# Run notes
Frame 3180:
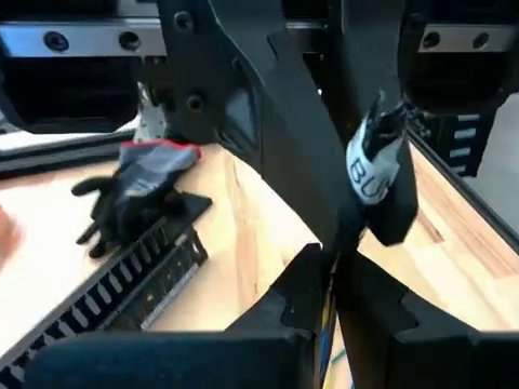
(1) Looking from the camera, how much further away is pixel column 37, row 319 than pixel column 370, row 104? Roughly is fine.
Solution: 11in
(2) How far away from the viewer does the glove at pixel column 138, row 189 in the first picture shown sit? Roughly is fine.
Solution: 19in
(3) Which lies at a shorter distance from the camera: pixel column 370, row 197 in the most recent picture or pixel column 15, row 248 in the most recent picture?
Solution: pixel column 370, row 197 in the most recent picture
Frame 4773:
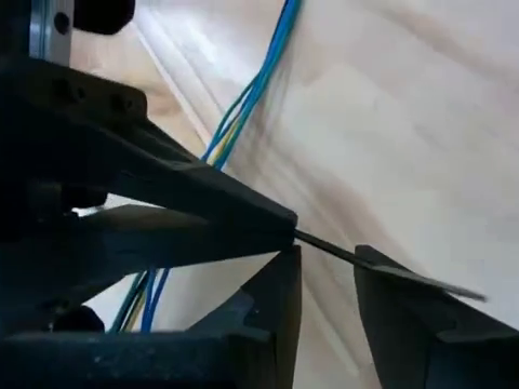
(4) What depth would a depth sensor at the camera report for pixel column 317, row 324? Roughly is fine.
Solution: 6in
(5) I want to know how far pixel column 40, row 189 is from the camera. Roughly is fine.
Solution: 4in
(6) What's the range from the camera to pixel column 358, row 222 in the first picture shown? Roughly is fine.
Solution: 3in
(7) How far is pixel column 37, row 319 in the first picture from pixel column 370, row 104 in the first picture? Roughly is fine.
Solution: 17in
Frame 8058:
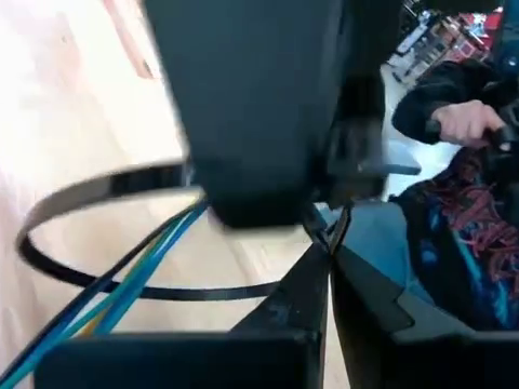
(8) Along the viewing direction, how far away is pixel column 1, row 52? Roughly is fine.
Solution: 8in
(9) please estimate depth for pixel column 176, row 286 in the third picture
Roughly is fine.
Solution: 7in
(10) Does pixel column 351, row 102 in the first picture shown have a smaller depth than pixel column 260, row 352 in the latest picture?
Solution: no
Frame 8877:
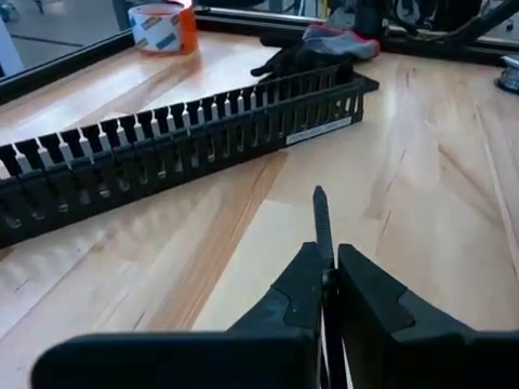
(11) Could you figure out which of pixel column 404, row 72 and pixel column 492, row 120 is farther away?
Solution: pixel column 404, row 72
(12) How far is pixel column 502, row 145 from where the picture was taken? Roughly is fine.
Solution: 13in
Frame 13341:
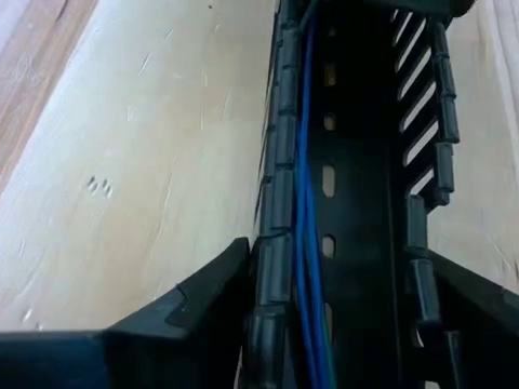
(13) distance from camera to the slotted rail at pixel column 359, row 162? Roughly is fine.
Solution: 5in
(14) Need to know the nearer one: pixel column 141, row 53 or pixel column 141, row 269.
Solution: pixel column 141, row 269
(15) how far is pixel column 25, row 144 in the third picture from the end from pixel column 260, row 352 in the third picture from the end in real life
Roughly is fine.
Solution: 7in
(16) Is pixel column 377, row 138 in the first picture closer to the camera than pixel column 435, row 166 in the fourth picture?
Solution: yes
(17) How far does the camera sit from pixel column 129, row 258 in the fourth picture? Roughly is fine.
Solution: 9in
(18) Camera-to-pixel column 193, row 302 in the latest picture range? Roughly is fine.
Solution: 3in
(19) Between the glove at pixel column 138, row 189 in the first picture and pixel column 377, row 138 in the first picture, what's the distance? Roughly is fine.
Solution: 18in
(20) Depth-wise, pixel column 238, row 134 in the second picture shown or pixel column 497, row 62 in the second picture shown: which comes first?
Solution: pixel column 497, row 62 in the second picture shown
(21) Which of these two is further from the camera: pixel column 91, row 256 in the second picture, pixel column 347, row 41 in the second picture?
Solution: pixel column 347, row 41 in the second picture
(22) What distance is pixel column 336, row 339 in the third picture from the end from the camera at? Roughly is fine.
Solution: 8in
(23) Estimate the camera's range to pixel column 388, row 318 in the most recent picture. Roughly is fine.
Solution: 4in
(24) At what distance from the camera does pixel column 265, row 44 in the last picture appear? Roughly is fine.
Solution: 6in
